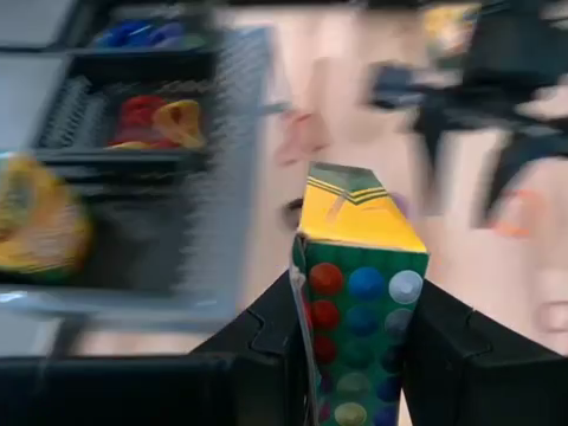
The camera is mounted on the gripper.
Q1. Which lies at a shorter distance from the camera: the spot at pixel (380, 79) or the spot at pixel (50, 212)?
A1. the spot at pixel (380, 79)

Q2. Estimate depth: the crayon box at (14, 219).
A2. around 28.1 centimeters

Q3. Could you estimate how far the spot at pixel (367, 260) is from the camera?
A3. around 7.4 centimeters

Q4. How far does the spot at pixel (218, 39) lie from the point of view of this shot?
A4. around 42.2 centimeters

